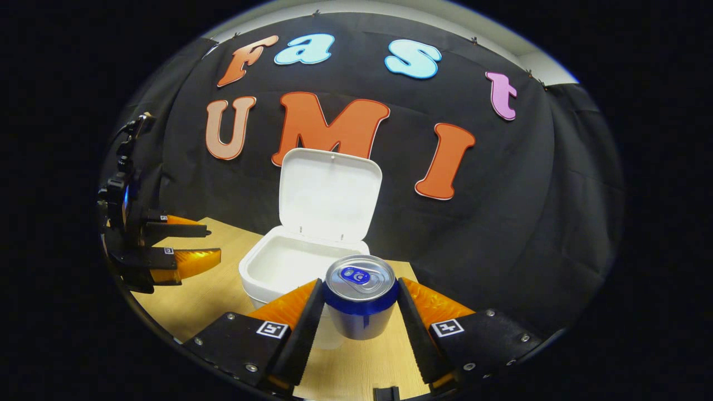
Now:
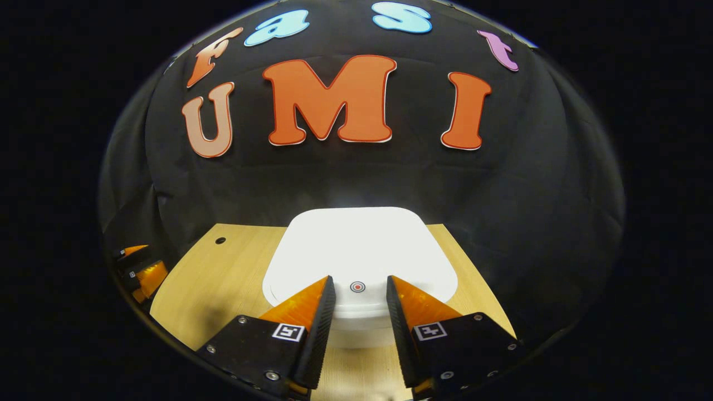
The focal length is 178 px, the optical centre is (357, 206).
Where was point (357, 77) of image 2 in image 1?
[353, 120]
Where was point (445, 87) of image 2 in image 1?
[429, 137]
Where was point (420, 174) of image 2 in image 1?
[390, 214]
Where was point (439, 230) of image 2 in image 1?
[403, 267]
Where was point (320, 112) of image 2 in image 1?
[317, 146]
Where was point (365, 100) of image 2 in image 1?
[356, 143]
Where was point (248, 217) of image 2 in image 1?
[235, 219]
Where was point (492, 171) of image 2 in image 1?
[462, 220]
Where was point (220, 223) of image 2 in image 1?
[210, 217]
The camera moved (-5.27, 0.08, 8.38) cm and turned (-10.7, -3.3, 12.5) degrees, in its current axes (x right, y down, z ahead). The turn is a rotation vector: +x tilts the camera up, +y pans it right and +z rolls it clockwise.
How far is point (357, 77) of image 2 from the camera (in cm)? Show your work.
Match in image 1: (353, 120)
Lens distortion: too large to triangulate
Estimated depth ≈ 32.9 cm
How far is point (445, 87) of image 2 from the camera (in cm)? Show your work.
Match in image 1: (429, 137)
Lens distortion: too large to triangulate
Estimated depth ≈ 33.1 cm
